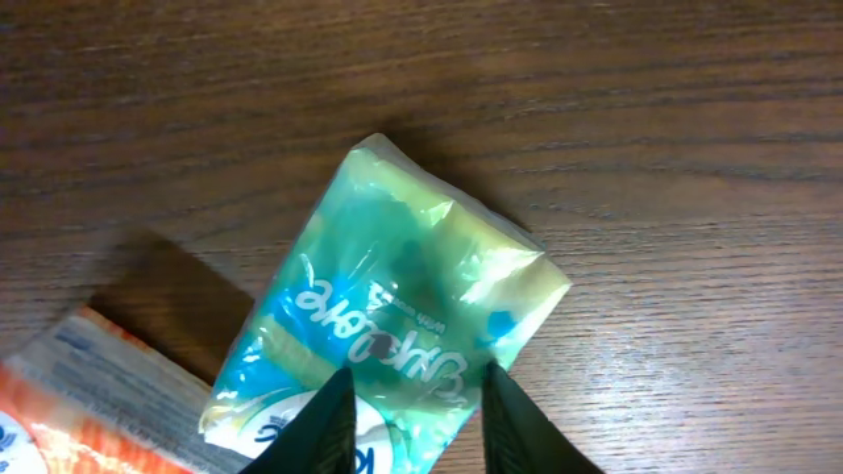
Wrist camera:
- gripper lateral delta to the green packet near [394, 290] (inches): left: 0.2
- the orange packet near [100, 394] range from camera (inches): 3.6
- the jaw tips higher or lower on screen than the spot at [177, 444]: higher
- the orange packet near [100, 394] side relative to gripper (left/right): left
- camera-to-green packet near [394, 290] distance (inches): 3.2
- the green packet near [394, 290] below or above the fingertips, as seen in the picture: above
